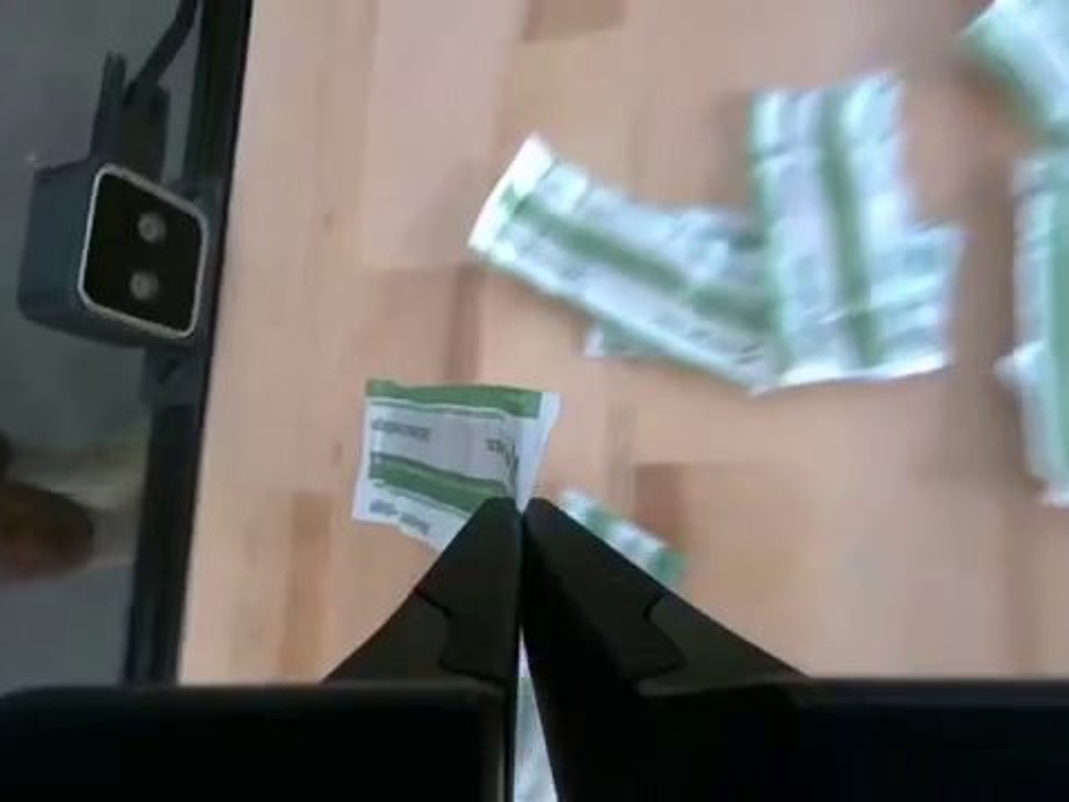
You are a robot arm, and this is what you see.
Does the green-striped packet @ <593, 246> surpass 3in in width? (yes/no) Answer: no
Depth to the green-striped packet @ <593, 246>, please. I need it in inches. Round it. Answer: The depth is 8in.
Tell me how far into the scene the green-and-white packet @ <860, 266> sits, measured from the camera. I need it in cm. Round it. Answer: About 17cm from the camera.
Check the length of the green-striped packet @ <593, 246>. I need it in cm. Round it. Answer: Around 8cm, longest side.
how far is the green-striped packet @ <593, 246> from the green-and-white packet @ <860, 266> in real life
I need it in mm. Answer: About 65mm, straight-line.
